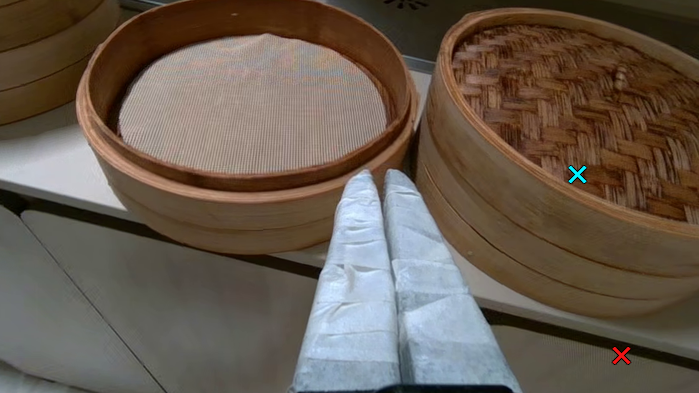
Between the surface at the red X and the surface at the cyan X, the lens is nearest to the surface at the cyan X.
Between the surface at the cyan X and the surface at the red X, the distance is 17cm.
